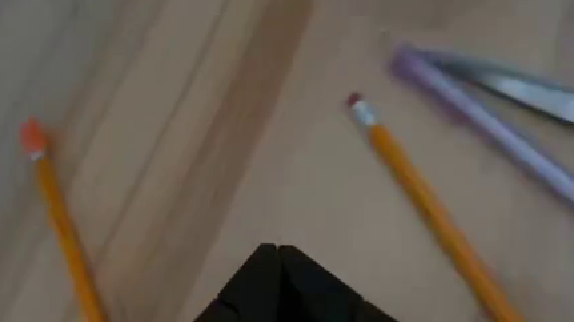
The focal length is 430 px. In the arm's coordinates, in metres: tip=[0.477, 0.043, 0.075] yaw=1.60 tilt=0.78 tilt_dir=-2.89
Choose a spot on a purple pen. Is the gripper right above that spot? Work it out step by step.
Purple pen: pixel (534, 157)
Going straight down, the gripper lands at: (312, 316)
Error right in the image ~ 0.100 m
Error up in the image ~ 0.062 m
Image right, in the arm's axes = (cos(yaw), sin(yaw)) = (cos(1.60), sin(1.60)) = (-0.029, 1.000)
Image up, in the arm's axes = (-sin(yaw), cos(yaw)) = (-1.000, -0.029)
Move = error right * image right + error up * image up = 0.100 * (-0.029, 1.000) + 0.062 * (-1.000, -0.029) = (-0.065, 0.098) m
Goal = tip + move = (0.477, 0.043) + (-0.065, 0.098) = (0.412, 0.141) m
Length of the move = sqrt((-0.065)**2 + 0.098**2) = 0.118 m
Lined up (within 0.02 m)? 0.118 >= 0.02, so no
